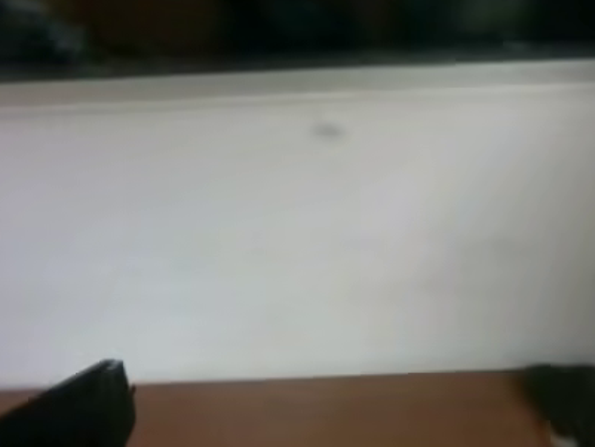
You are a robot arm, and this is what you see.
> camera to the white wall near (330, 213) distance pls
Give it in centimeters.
55.6
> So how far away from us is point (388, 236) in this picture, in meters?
0.566
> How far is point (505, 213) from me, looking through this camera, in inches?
21.4
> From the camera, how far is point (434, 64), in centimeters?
48.2
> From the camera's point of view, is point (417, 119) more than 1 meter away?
No.
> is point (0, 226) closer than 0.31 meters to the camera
No.
